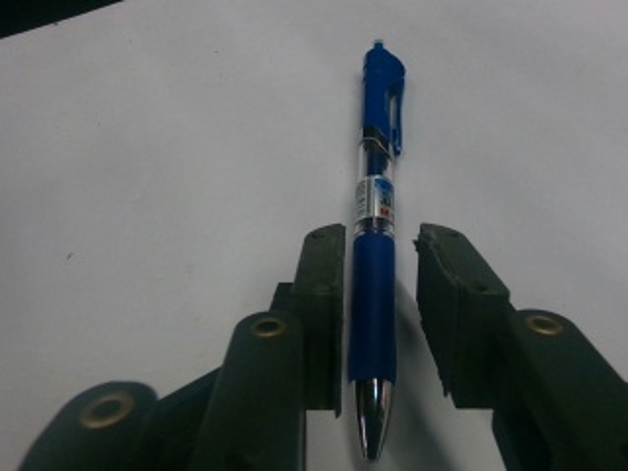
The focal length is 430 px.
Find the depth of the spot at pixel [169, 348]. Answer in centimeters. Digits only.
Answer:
11.6
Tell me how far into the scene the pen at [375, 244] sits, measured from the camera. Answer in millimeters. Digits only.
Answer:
98
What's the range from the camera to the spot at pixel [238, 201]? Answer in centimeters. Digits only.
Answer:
14.0
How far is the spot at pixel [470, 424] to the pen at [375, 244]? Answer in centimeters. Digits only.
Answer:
4.6
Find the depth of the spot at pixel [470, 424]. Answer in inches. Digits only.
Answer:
3.7
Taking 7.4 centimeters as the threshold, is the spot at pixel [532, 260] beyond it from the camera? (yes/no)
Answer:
yes
